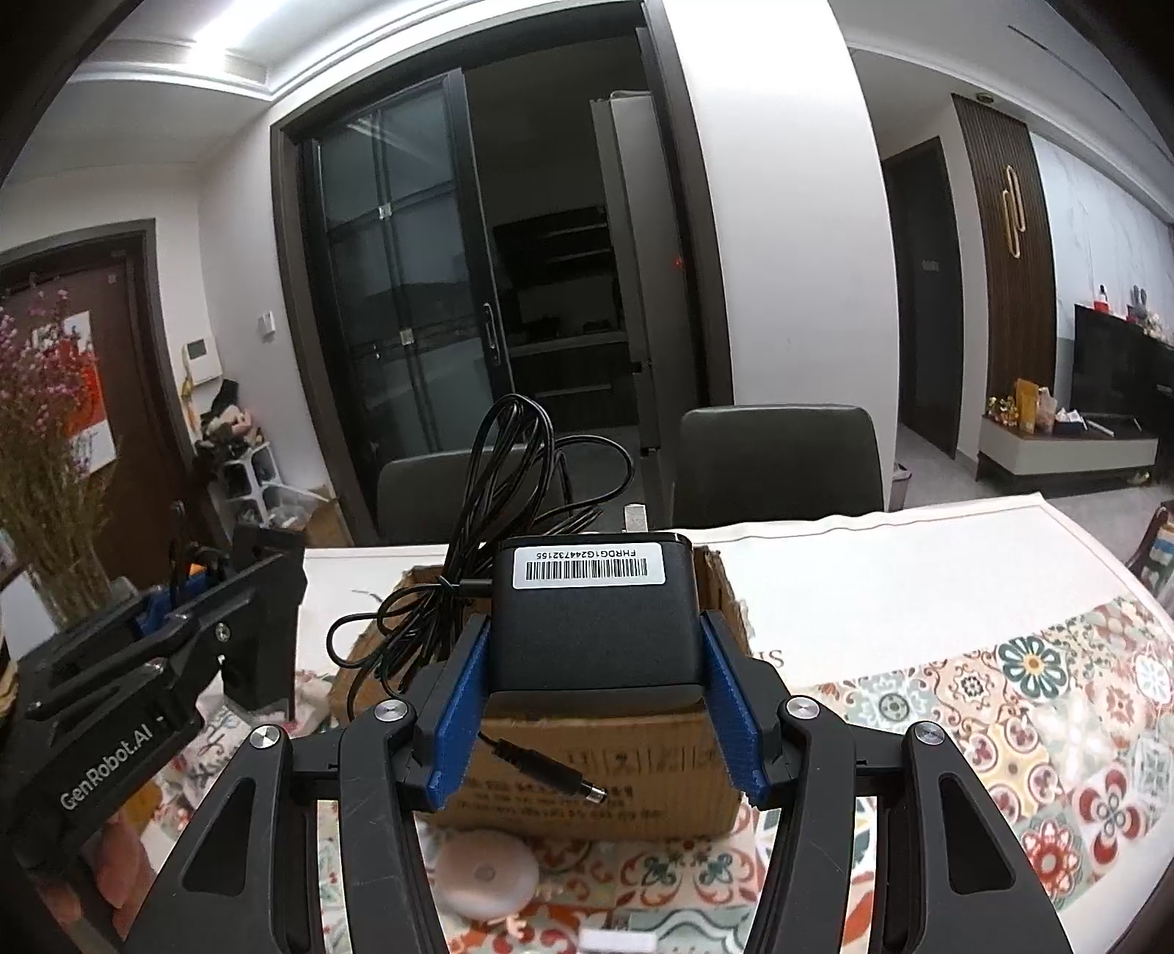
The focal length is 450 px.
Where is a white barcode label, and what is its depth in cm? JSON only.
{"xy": [588, 566], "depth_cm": 10.8}
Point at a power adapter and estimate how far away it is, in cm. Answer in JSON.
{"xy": [593, 615], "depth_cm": 10.1}
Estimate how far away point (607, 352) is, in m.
3.170
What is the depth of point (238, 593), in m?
0.100
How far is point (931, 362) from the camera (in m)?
2.377
